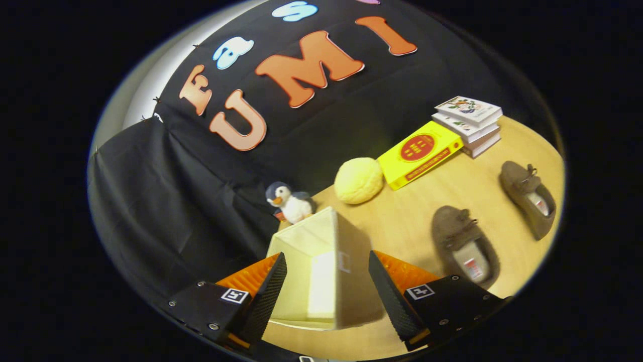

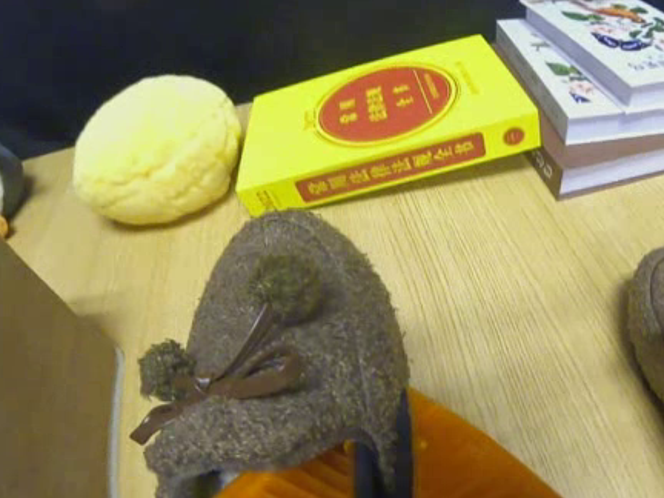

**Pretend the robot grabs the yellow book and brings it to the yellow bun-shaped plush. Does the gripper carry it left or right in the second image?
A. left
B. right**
A. left

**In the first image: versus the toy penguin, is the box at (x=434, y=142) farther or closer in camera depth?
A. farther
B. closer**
B. closer

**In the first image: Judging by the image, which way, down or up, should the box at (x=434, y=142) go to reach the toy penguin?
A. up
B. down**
B. down

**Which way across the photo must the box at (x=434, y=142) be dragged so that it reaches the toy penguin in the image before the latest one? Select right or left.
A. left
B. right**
A. left

